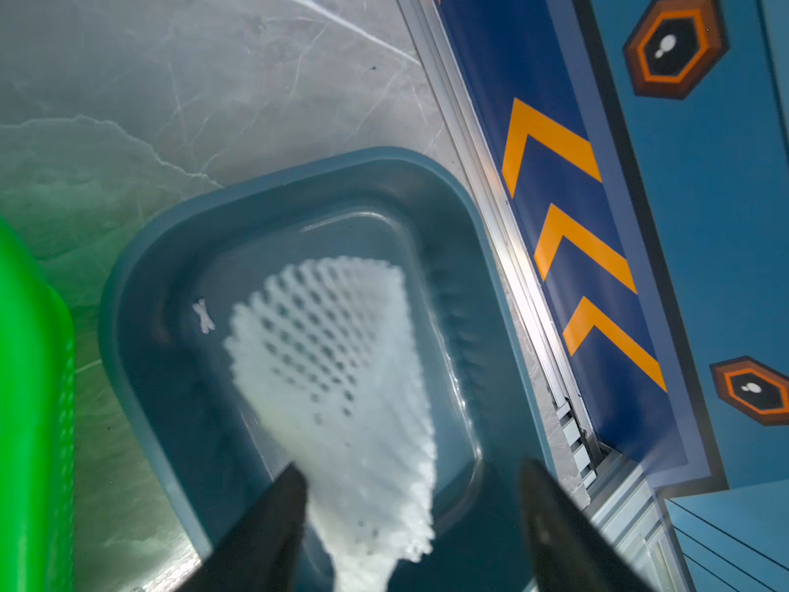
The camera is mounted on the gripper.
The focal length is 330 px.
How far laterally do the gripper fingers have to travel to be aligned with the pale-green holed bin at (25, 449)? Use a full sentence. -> Centering the tool tip on the pale-green holed bin at (25, 449) calls for a sideways translation of 9.7 centimetres left.
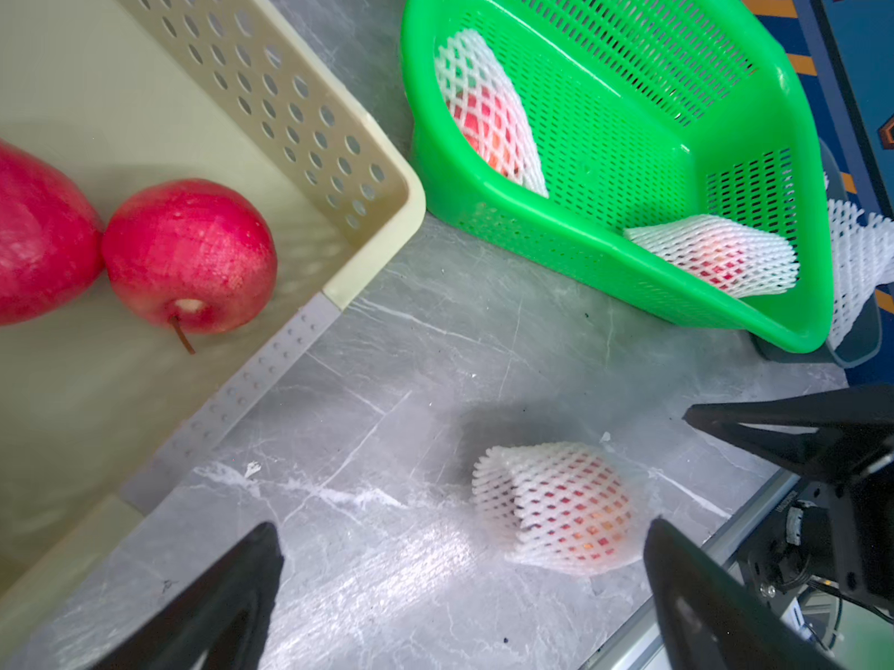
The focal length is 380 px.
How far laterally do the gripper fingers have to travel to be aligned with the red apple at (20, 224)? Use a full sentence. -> Centering the tool tip on the red apple at (20, 224) calls for a sideways translation of 14.7 centimetres left.
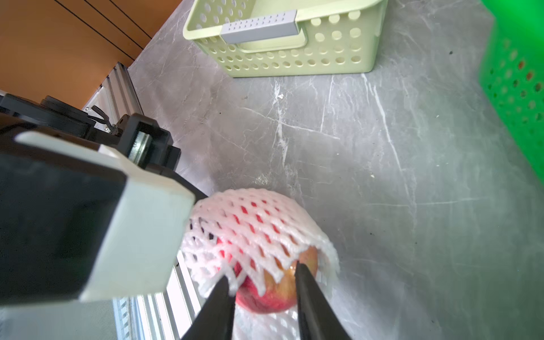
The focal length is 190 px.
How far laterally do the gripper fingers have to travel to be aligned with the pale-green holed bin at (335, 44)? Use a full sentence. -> Centering the tool tip on the pale-green holed bin at (335, 44) calls for a sideways translation of 6.1 centimetres right.
